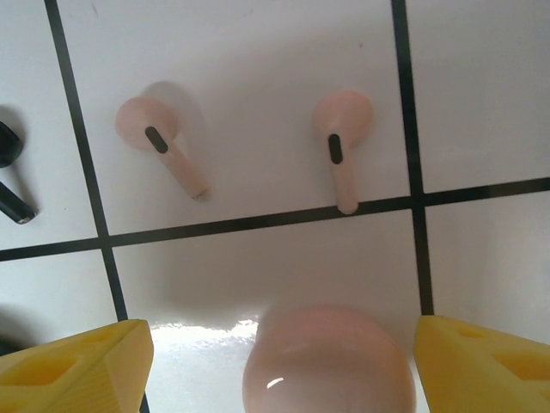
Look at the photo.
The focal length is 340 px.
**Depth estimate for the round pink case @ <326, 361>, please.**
I'd say 10.7 centimeters.

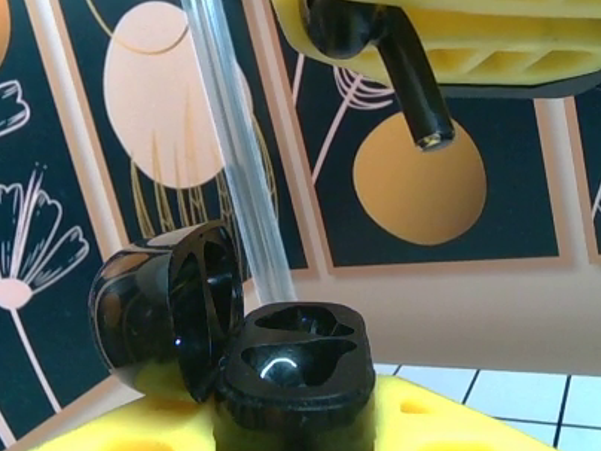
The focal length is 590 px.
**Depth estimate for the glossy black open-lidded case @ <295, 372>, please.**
I'd say 8.0 centimeters.

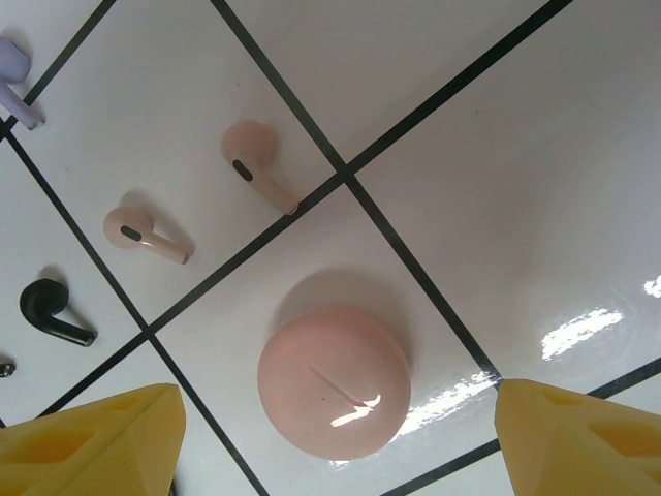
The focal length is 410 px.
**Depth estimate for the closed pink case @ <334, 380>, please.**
I'd say 14.2 centimeters.

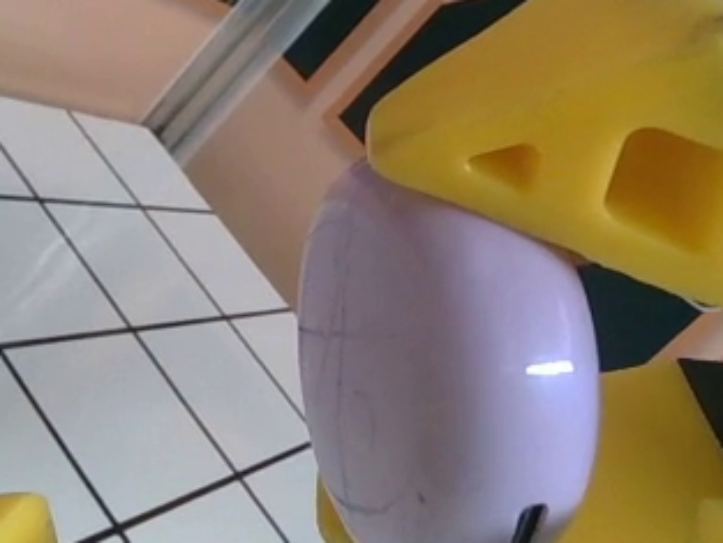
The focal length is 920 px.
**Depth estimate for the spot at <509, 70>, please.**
I'd say 8.8 centimeters.

